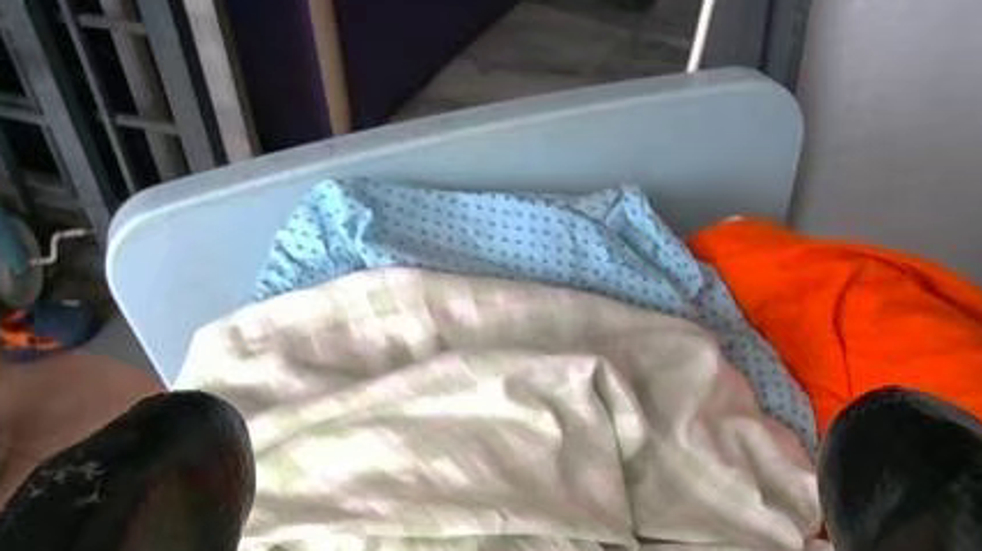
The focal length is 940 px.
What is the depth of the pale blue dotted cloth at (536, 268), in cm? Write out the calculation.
True size ≈ 22.5 cm
Edges: (303, 203), (752, 328)
Size in the image = sqrt((752 - 303)^2 + (328 - 203)^2) = 466 px
Distance = focal length * true size / size in the image = 940 * 22.5 / 466 = 45.4 cm
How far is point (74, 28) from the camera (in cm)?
115.3
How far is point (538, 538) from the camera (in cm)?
32.7
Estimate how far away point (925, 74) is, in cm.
83.7
